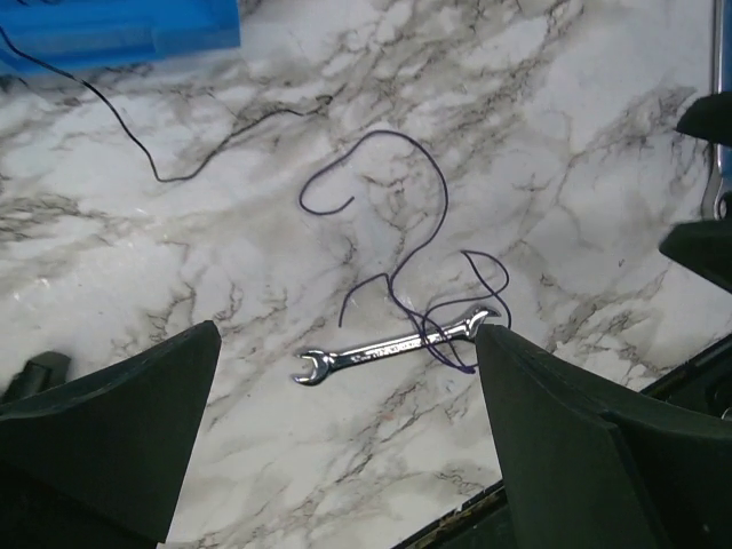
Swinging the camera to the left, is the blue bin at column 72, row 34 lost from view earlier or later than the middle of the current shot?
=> later
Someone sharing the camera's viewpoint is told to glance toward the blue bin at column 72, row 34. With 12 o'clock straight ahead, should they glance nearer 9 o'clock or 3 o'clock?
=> 9 o'clock
